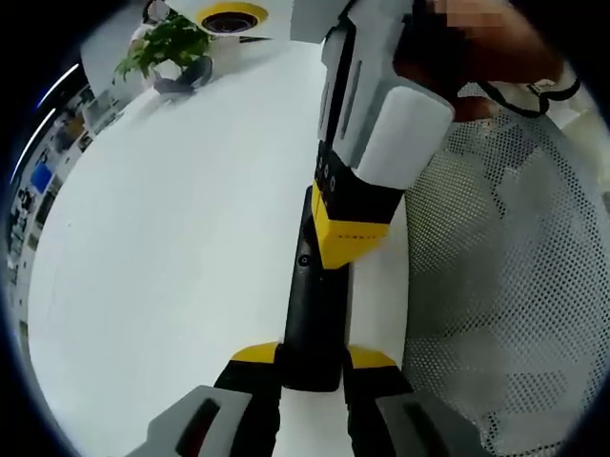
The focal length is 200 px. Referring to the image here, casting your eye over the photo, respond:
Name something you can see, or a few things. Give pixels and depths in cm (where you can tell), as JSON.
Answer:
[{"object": "yellow ring", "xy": [229, 14]}, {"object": "long black remote", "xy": [312, 313], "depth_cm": 13.0}, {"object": "white mesh chair", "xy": [505, 286]}, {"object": "white table", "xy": [172, 248], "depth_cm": 15.6}, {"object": "potted plant", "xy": [167, 52]}]

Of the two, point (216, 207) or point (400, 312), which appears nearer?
point (400, 312)

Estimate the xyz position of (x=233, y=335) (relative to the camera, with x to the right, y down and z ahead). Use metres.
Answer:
(-0.060, 0.068, 0.129)

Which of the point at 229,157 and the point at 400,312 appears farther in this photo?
the point at 229,157

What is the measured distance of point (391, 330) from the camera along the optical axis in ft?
0.433

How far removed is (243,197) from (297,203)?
52 mm

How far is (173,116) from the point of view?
270 mm

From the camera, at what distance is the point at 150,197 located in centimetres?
18.2

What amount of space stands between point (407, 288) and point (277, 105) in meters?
0.299

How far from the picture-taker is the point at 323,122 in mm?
85

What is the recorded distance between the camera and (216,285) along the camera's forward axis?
5.67 inches

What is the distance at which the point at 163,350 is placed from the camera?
11.7 centimetres

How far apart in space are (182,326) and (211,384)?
52 mm

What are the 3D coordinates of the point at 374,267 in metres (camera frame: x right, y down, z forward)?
(0.046, 0.019, 0.152)

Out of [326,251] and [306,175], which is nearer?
[326,251]

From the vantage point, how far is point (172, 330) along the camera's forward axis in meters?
0.125

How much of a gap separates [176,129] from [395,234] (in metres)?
0.368

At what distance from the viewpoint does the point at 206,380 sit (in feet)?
0.365
